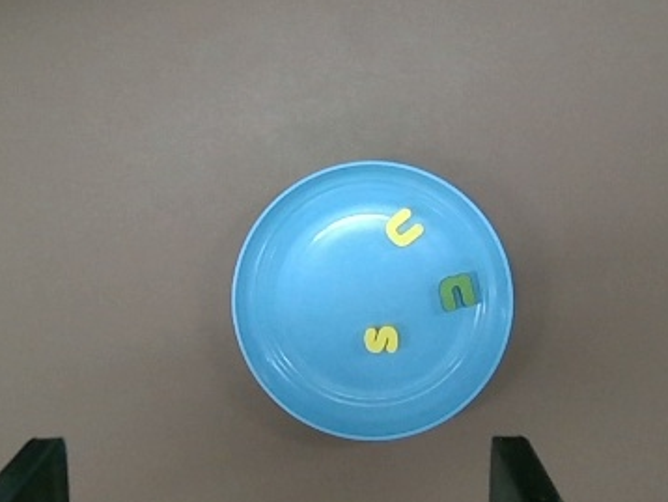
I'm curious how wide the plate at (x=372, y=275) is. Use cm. 19.7cm.
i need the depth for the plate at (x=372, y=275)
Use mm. 530mm.
